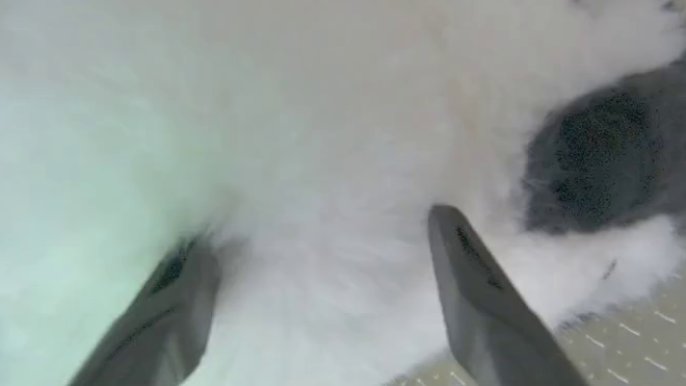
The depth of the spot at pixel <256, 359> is 10 centimetres.
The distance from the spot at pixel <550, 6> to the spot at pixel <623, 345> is 12 centimetres.
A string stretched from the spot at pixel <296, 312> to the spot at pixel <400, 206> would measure 3 centimetres.
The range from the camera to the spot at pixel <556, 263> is 12 centimetres.
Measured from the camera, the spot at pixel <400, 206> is 10 centimetres away.
